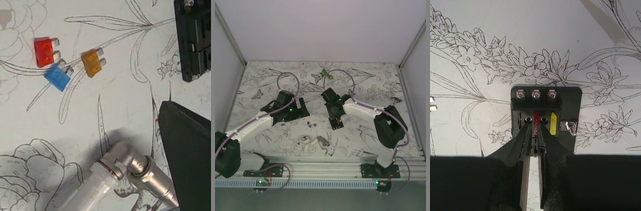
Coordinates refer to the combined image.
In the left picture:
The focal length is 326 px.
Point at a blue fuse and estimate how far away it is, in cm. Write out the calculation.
Pixel: (58, 77)
Opposite edges: (51, 84), (68, 67)
Span in pixels = √((68 − 51)² + (84 − 67)²) = 24 px
True span ≈ 1.8 cm
Depth = focal length × true span / span in pixels = 326 × 1.8 / 24 = 24.5 cm
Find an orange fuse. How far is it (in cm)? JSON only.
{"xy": [91, 62], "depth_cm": 25.2}
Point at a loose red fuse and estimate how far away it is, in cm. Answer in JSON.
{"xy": [44, 50], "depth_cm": 23.0}
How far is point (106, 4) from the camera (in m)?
0.247
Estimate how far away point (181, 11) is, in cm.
27.9
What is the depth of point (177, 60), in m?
0.303
